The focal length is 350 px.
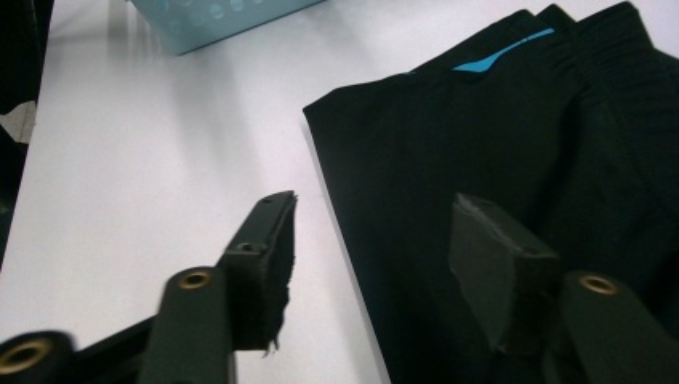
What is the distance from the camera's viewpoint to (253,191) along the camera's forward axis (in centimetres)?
18.3

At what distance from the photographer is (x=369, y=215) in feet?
0.504

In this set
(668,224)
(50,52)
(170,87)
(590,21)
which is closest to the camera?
(668,224)

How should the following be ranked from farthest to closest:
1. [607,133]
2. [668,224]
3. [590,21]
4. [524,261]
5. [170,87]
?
[170,87]
[590,21]
[607,133]
[668,224]
[524,261]

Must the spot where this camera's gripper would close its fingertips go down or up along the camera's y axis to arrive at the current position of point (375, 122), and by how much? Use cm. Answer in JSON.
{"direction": "up", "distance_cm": 4.1}

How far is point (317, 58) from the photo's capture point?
9.05 inches

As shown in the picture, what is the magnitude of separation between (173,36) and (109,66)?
2.76 inches

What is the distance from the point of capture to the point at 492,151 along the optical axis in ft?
0.499

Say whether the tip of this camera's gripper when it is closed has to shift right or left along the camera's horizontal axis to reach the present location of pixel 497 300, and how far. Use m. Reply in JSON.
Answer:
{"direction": "right", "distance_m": 0.025}

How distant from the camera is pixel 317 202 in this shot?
0.566 feet

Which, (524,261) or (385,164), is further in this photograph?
(385,164)

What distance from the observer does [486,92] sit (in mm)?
168

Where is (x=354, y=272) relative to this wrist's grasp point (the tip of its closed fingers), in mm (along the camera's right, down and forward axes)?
(-2, 28, 38)

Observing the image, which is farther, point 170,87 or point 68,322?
point 170,87

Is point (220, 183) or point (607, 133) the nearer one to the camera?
point (607, 133)

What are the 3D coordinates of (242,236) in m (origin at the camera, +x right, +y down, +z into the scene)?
(-0.022, 0.010, 0.078)

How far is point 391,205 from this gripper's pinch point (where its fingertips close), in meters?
0.042

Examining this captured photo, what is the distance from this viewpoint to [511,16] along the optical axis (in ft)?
0.633

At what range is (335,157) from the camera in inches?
6.78

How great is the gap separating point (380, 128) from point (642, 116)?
0.106 meters

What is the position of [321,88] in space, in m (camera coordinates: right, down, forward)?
(-0.011, -0.063, 0.214)

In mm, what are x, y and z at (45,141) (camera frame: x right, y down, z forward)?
(-201, -34, 237)

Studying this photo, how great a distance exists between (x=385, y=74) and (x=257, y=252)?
0.554 feet

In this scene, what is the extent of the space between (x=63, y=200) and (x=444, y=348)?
0.730 feet

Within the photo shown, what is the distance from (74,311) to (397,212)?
0.160 meters

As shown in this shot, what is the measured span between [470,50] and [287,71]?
0.370 feet

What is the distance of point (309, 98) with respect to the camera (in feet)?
0.694
